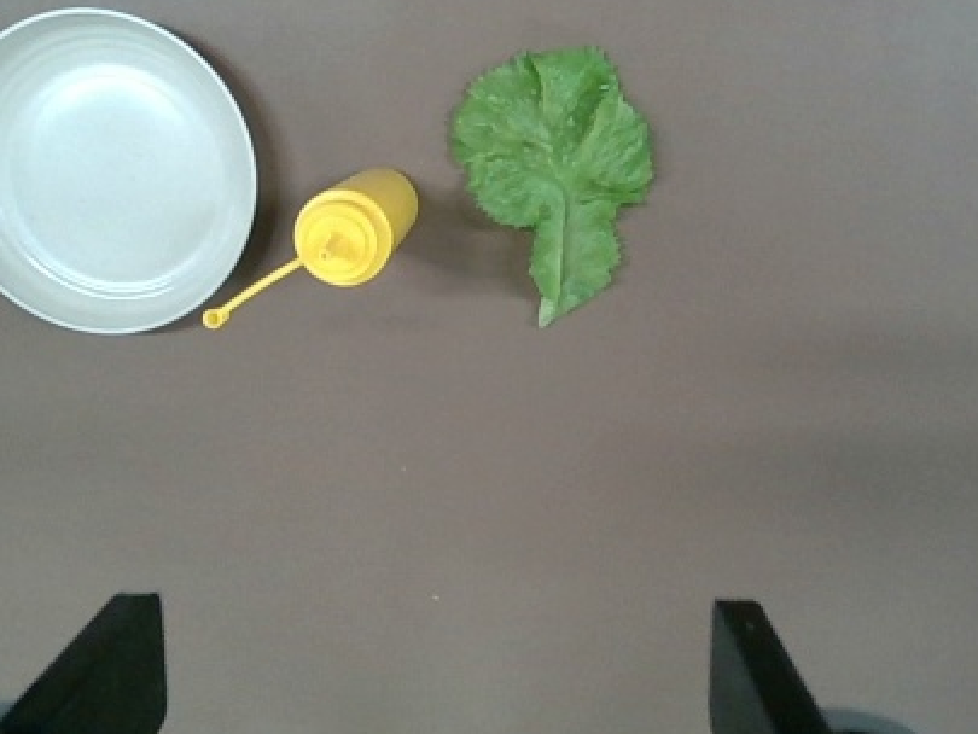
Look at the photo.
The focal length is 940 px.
(1) Depth reading at the lettuce leaf at (546, 138) (centimetres)? Round it. Reply in plain English.
Solution: The depth of the lettuce leaf at (546, 138) is 56 cm.
(2) Depth reading at the yellow squeeze bottle at (348, 228) (centimetres)? Round it. Reply in plain English.
Solution: The depth of the yellow squeeze bottle at (348, 228) is 44 cm.
(3) How far must the end effector travel sideways and vertically to aim directly at the yellow squeeze bottle at (348, 228) (centimetres)? Round it. Reply in plain English.
Solution: Lining the jaws up with the yellow squeeze bottle at (348, 228) requires a translation of 6 cm to the left and 5 cm up.
(4) lateral/vertical alignment correction for the lettuce leaf at (546, 138)
Use centimetres. Round it. Reply in plain English.
Solution: Before approaching the lettuce leaf at (546, 138), the arm must first move 4 cm to the right and 10 cm up.
